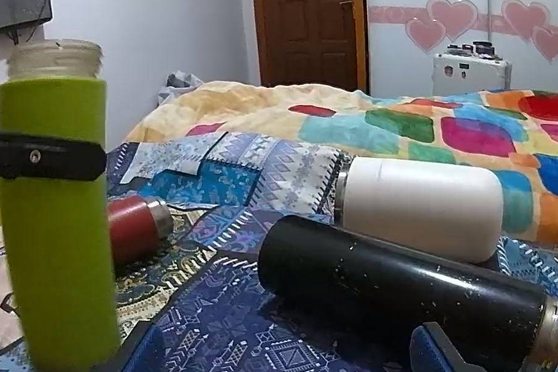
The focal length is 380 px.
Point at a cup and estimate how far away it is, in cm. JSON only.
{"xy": [57, 218], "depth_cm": 14.9}
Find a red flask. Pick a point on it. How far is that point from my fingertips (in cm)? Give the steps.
Where the fingertips would meet: pixel (288, 337), depth: about 12.9 cm
Red flask: pixel (137, 221), depth: about 33.6 cm
Forward = object depth - fingertip depth = 33.6 - 12.9 = 20.7 cm
Right of the fingertips: about -14.0 cm
Down from the fingertips: about -4.7 cm
Distance = sqrt(forward^2 + right^2 + down^2) = sqrt(20.7^2 + (-14.0)^2 + (-4.7)^2) = 25.4 cm
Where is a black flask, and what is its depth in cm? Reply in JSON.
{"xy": [412, 298], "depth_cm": 20.3}
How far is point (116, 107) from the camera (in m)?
1.620
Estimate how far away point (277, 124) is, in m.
0.694
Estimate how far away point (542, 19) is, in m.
1.443
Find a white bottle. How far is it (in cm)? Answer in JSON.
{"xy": [419, 206], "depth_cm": 28.1}
